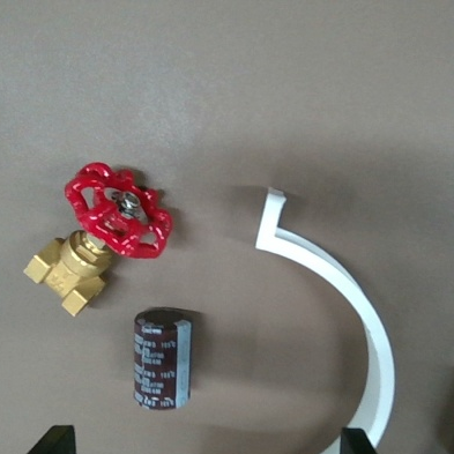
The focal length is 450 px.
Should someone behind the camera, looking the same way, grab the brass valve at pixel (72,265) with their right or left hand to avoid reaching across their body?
left
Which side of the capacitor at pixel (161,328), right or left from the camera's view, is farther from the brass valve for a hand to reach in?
right
